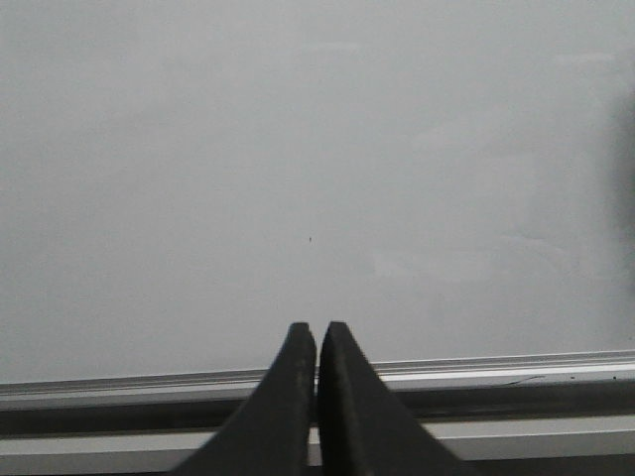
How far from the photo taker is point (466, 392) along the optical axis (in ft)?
1.02

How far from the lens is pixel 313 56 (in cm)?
25.2

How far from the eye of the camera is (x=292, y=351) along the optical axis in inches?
3.72

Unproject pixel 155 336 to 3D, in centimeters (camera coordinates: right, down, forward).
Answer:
(-10.2, 7.4, 30.8)

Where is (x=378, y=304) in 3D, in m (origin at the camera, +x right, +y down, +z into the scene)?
(0.036, 0.052, 0.294)

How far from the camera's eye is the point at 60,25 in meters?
0.25

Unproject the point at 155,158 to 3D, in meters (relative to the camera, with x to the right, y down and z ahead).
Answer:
(-0.090, -0.033, 0.272)

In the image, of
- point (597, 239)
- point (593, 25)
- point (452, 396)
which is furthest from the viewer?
point (452, 396)

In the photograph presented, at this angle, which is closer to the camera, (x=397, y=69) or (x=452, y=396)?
(x=397, y=69)

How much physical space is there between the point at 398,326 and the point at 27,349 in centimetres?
23.6

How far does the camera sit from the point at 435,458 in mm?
64

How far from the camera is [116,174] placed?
276 mm

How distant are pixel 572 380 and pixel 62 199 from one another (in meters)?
0.32

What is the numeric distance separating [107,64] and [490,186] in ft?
0.70

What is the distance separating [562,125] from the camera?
0.26 m

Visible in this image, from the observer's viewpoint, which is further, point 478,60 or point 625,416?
point 625,416

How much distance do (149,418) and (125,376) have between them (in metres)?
0.04

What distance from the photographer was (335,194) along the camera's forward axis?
27.4cm

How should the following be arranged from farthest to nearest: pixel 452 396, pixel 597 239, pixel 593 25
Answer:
pixel 452 396 → pixel 597 239 → pixel 593 25

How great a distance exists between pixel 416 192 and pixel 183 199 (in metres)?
0.13

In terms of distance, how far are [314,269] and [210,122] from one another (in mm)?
102

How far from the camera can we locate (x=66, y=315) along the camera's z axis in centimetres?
30.6
